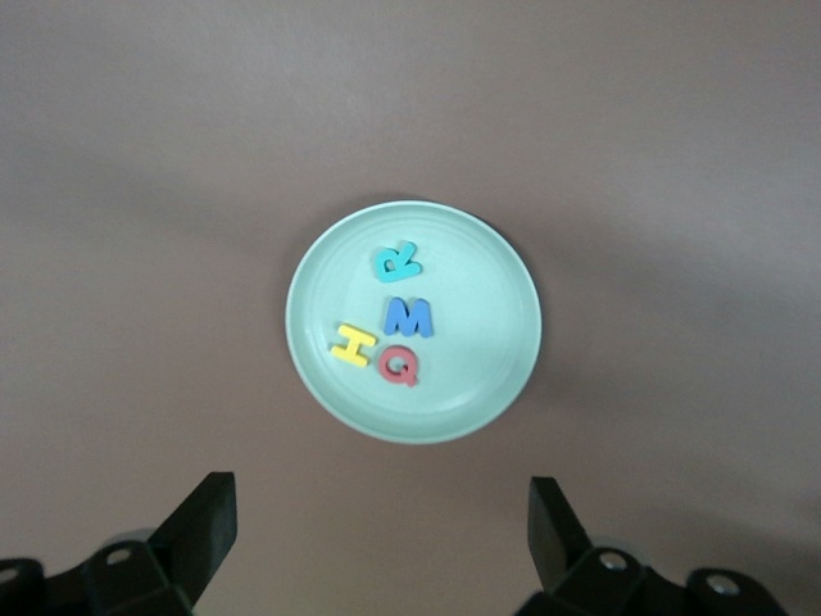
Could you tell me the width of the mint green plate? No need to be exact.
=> 20 centimetres
